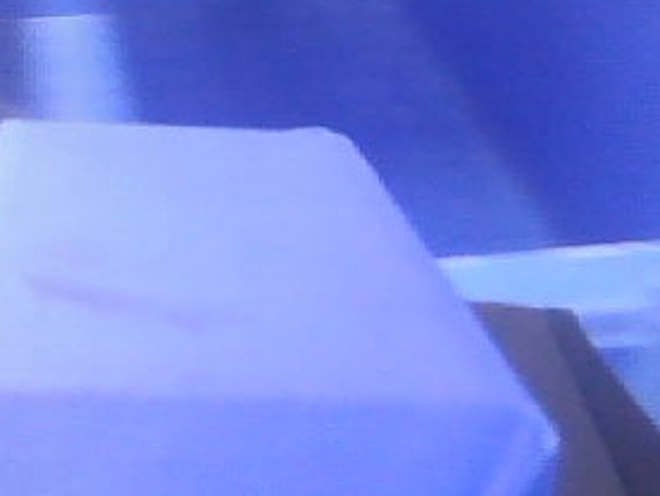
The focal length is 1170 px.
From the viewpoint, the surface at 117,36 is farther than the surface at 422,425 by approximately 62.8 cm.
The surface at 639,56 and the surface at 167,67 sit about 28.3 cm from each other.
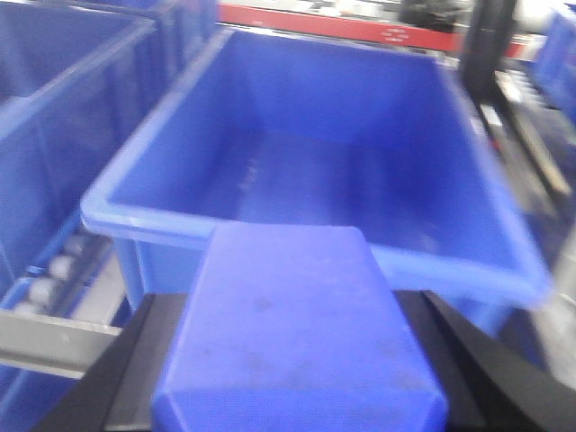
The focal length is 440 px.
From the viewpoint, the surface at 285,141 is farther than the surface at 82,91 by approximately 23.9 cm.
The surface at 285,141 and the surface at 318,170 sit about 9.8 cm from each other.
